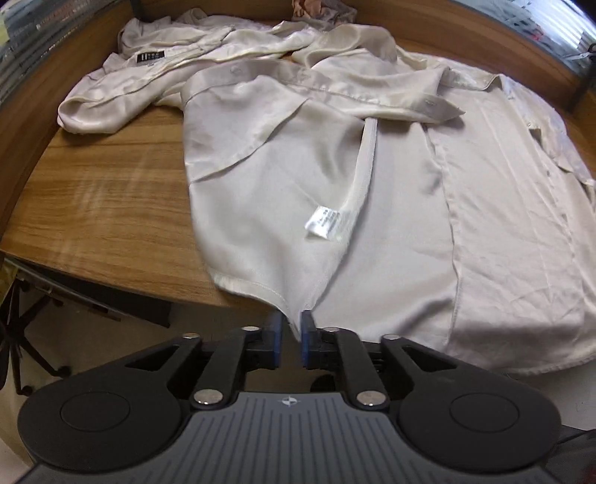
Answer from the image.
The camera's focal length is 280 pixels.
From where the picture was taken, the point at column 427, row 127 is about 32.0cm away.
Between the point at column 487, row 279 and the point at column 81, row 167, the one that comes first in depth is the point at column 487, row 279.
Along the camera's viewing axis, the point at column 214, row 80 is 30.6cm out.
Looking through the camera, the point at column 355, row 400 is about 5.9cm away.
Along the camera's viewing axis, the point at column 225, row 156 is 28.0cm out.
